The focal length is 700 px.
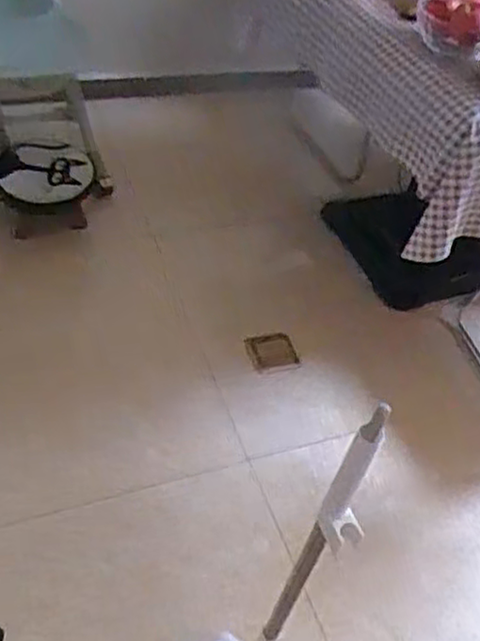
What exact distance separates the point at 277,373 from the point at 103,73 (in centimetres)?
154.5

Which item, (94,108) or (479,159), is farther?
(94,108)

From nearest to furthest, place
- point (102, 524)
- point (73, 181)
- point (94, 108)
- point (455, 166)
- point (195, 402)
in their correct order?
point (455, 166) < point (102, 524) < point (195, 402) < point (73, 181) < point (94, 108)

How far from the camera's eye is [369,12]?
6.064ft

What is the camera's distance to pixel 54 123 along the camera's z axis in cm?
254.5

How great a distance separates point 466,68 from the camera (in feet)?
4.87

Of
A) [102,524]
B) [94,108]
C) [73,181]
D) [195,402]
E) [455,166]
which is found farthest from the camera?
[94,108]

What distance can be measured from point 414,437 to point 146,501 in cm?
95.8

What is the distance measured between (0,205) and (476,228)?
1.52m

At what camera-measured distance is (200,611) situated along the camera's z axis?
1516 mm

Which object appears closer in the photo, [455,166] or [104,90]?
[455,166]

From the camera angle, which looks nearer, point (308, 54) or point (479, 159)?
point (479, 159)

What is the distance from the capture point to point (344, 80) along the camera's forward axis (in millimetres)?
2137

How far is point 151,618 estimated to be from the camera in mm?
1504

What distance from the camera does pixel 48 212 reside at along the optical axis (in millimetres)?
2253

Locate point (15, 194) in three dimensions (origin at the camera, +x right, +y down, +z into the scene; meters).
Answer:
(-0.716, -0.402, 2.231)

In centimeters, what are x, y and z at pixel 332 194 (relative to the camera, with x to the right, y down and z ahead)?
(33.9, -46.0, 253.1)

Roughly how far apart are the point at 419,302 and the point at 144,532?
46.15 inches

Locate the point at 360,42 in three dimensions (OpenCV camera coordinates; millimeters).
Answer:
(349, -799, 1969)

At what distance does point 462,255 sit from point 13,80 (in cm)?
144.3

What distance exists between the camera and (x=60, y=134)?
260.2cm

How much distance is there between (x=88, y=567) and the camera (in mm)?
1521

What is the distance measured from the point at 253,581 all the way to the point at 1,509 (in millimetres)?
565
